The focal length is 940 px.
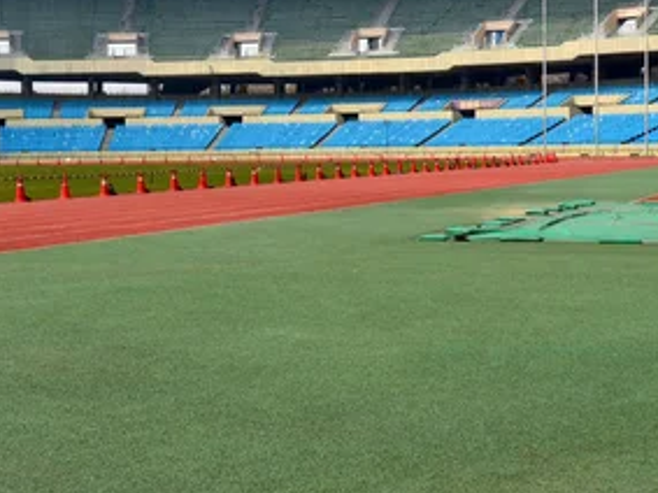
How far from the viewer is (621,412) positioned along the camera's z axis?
13.0 ft

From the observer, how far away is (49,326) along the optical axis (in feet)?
19.6

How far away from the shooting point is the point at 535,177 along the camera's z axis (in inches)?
1150

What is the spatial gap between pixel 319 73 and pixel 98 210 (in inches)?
2180

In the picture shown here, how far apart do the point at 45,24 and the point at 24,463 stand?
77128 mm

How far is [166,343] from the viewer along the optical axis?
5415 mm

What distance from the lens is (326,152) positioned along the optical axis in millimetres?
63479

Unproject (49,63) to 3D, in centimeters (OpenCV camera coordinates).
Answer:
(-2167, -1415, 7105)

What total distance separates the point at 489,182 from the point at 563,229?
14.8m

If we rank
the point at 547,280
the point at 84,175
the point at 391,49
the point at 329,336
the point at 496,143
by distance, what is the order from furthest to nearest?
the point at 391,49, the point at 496,143, the point at 84,175, the point at 547,280, the point at 329,336

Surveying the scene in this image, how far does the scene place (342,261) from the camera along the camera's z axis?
30.6 ft

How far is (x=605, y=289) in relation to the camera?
7280 millimetres

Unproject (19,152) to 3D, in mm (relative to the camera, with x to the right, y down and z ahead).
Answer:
(-22138, -6704, 65720)

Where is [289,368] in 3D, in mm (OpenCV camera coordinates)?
(-203, 605, 4770)

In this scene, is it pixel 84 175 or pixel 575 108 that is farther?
pixel 575 108

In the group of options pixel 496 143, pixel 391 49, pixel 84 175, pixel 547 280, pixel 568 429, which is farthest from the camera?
pixel 391 49

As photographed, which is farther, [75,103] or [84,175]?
[75,103]

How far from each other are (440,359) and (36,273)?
16.3 feet

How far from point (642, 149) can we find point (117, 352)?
5088cm

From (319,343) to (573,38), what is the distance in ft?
207

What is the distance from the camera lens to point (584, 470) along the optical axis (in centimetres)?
327

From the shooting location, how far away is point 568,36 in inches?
2561

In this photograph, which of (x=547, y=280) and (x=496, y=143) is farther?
(x=496, y=143)
